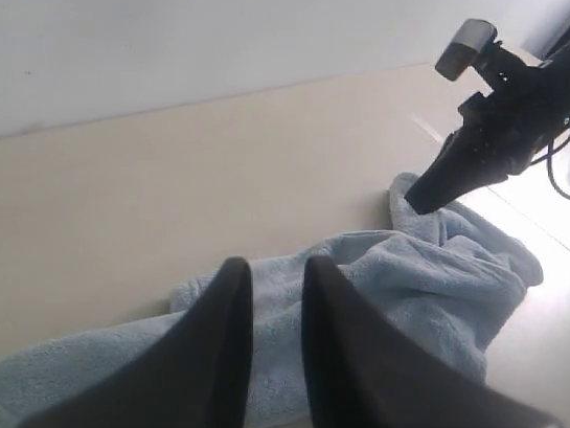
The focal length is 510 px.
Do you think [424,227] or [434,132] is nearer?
[424,227]

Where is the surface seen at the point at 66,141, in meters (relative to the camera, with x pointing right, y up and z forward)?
(-0.213, 0.070, 0.497)

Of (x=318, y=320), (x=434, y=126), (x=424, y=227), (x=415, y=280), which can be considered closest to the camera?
(x=318, y=320)

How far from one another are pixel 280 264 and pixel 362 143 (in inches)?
13.01

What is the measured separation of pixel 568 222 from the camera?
851 millimetres

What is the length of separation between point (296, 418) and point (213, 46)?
0.42 meters

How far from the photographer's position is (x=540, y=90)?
0.43 metres

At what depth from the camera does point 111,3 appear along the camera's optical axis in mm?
453

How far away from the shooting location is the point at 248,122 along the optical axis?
66.8 cm

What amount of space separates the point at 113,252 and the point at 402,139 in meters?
0.54

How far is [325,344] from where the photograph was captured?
0.295 ft

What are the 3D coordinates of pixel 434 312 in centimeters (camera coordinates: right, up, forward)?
(13.0, -8.5, 45.9)

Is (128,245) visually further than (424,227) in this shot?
No

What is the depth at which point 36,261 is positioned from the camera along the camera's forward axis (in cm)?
38.6

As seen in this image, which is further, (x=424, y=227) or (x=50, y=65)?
(x=424, y=227)

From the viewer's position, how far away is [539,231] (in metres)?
0.78

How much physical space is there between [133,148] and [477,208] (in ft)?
1.62

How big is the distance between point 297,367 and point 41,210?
24.1cm

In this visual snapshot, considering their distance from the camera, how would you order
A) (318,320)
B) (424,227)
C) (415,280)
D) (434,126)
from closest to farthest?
(318,320), (415,280), (424,227), (434,126)

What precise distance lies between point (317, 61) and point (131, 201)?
447 millimetres

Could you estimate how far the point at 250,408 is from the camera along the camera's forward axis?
35.2 centimetres

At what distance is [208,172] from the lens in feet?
1.82

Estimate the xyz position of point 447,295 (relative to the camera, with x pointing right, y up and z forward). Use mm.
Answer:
(150, -75, 487)
